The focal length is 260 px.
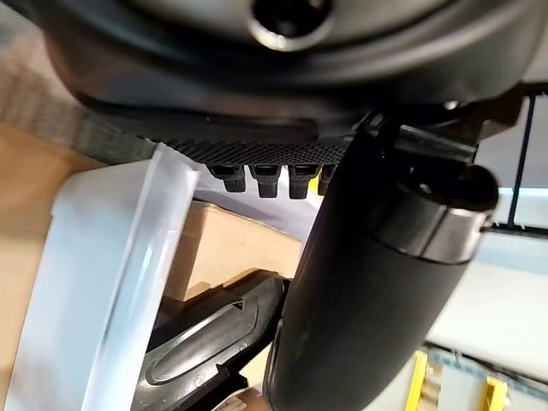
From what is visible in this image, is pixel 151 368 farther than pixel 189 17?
Yes

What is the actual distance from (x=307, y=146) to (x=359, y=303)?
0.155ft

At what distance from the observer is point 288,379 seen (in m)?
0.082

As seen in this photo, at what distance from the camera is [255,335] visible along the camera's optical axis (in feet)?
1.339

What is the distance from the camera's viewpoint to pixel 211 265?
1.178 feet

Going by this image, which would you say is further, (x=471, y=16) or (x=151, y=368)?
(x=151, y=368)

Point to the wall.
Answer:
(112, 273)

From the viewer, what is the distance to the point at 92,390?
191 mm

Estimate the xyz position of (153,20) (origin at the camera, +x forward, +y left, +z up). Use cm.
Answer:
(3.9, 2.0, 2.9)

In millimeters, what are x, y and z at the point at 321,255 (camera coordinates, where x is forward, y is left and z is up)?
(68, -9, -11)

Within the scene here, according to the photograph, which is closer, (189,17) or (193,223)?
(189,17)

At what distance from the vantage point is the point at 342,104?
0.048 meters

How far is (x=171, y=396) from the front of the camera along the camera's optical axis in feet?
1.006

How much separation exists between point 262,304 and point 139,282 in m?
0.255

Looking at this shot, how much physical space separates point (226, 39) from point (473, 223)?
5.5 cm

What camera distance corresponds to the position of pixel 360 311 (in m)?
0.064

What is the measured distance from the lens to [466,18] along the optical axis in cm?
3.4

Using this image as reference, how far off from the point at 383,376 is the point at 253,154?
7.9cm
